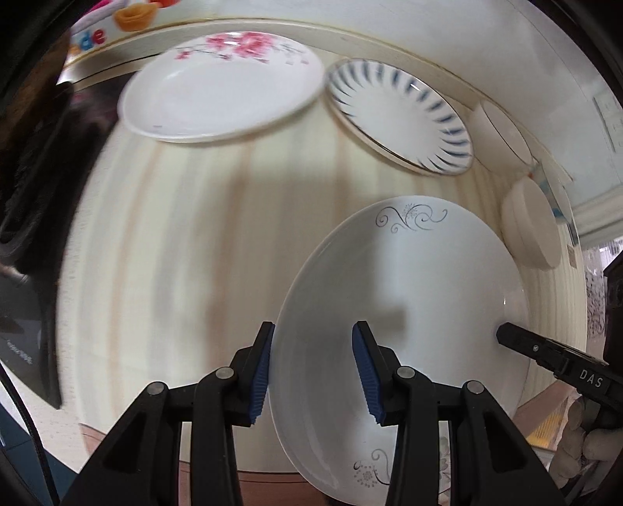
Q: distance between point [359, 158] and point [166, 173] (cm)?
Between point [359, 158] and point [166, 173], the distance is 17.4 centimeters.
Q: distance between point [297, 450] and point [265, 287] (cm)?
Between point [297, 450] and point [265, 287], the distance is 10.9 centimeters.
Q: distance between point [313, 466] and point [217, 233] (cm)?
Between point [313, 466] and point [217, 233], the distance is 15.9 centimeters.
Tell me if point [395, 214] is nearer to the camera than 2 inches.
no
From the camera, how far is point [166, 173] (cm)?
Looking through the camera, point [166, 173] is about 16.6 centimeters away.
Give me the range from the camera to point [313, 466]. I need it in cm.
The distance from the camera to point [313, 466] is 7.9 centimeters.
